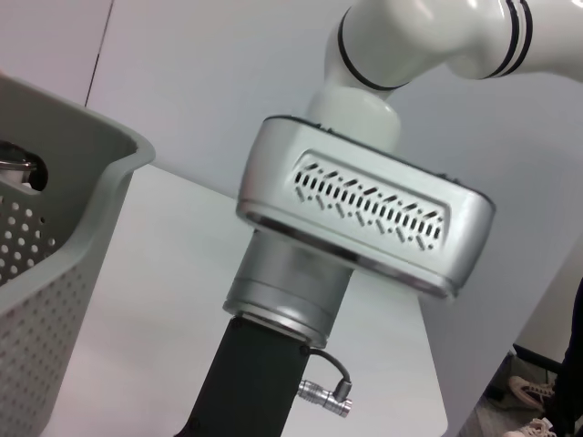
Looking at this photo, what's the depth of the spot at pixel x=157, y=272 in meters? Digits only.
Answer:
0.568
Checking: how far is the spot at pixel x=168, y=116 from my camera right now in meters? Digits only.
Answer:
0.825
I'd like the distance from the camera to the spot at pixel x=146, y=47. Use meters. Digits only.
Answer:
0.784
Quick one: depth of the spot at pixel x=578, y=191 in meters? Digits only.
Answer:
0.819
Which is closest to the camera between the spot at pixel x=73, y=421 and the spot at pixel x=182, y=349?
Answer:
spot at pixel x=73, y=421
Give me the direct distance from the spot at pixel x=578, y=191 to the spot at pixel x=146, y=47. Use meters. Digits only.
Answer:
0.655
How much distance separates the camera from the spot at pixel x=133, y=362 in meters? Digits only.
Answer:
0.430
